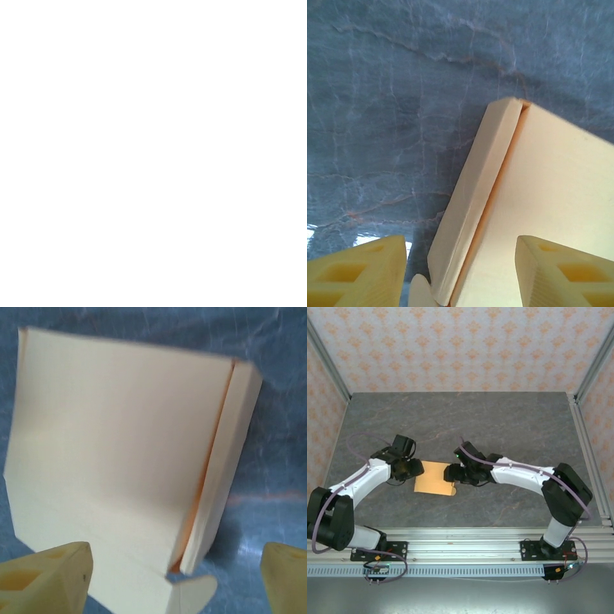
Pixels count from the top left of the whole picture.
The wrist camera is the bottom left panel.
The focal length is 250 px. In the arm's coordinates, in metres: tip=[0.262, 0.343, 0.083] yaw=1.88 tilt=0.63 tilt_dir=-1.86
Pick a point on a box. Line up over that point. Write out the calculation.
Box: at (115, 448)
Going straight down, the gripper lands at: (206, 529)
Error right in the picture ≈ -0.047 m
Error up in the picture ≈ 0.036 m
Picture right, in the arm's axes = (cos(yaw), sin(yaw)) = (cos(1.88), sin(1.88)) = (-0.304, 0.953)
Picture up, in the arm's axes = (-sin(yaw), cos(yaw)) = (-0.953, -0.304)
Move = error right × picture right + error up × picture up = -0.047 × (-0.304, 0.953) + 0.036 × (-0.953, -0.304) = (-0.020, -0.056) m
Goal = tip + move = (0.262, 0.343) + (-0.020, -0.056) = (0.242, 0.287) m
Distance to move = √((-0.020)² + (-0.056)²) = 0.059 m
Lined up already (within 0.02 m)? 0.059 ≥ 0.02, so no
